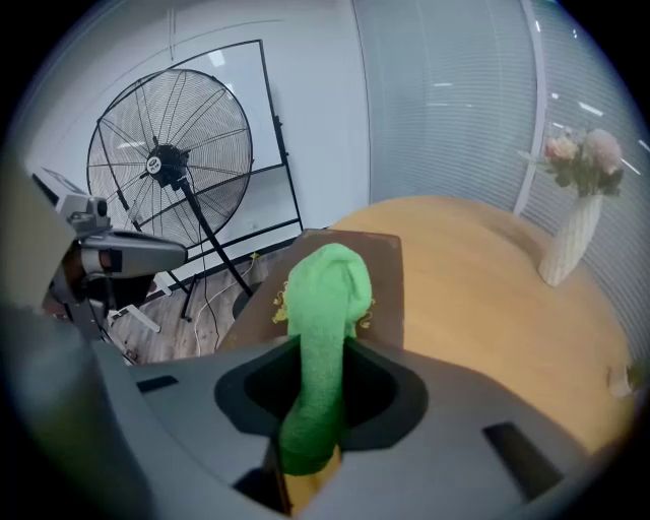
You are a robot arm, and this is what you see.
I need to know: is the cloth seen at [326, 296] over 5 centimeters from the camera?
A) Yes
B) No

A

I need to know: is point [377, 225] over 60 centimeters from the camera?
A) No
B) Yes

A

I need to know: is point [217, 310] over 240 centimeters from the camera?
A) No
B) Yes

A

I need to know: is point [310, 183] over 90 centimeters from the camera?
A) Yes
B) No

A

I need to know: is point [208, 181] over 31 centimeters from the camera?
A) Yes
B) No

A

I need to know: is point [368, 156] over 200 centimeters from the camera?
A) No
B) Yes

A

